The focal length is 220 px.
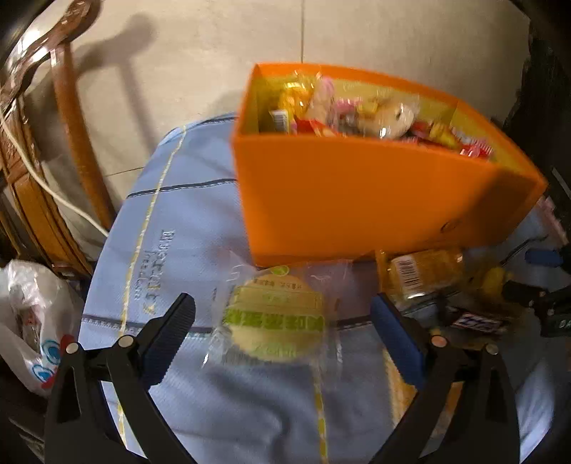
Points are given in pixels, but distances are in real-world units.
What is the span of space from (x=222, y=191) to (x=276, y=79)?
15.7 cm

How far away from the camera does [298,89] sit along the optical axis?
21.3 cm

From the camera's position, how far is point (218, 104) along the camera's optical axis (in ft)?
1.050

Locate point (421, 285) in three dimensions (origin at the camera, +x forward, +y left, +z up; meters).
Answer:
(0.146, -0.109, -0.039)

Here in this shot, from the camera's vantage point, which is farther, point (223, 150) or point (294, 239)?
point (223, 150)

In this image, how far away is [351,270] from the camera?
0.579 feet

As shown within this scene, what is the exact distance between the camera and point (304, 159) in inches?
3.68

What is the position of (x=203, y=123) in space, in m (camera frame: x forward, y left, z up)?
(0.332, 0.138, 0.196)

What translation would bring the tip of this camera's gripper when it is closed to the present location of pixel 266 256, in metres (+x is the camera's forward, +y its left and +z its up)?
(0.031, 0.012, 0.020)

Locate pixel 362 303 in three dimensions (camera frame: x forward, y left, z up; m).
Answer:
(0.160, -0.062, -0.053)

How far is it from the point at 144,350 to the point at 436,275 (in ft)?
0.657

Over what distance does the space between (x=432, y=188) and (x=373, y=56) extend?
0.997ft

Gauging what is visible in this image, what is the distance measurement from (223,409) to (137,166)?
491 millimetres

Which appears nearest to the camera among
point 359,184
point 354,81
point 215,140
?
point 359,184

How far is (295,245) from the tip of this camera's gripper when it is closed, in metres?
0.036

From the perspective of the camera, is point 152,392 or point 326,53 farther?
point 326,53

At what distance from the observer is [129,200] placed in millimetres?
233

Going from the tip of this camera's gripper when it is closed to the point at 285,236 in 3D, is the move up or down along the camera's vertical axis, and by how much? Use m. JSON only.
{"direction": "up", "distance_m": 0.034}

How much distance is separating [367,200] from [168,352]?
126 millimetres

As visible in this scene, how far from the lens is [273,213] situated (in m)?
0.123

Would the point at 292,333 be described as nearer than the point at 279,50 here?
Yes

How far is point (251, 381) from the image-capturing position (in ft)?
0.414

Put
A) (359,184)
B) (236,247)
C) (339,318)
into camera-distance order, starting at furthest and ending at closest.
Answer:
(236,247) → (339,318) → (359,184)

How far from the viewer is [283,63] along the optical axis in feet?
0.689

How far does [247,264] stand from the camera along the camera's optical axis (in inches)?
7.12

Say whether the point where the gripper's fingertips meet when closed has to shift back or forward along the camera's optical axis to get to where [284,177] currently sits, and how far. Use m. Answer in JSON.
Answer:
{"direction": "back", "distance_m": 0.029}

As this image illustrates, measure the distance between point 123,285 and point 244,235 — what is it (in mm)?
130
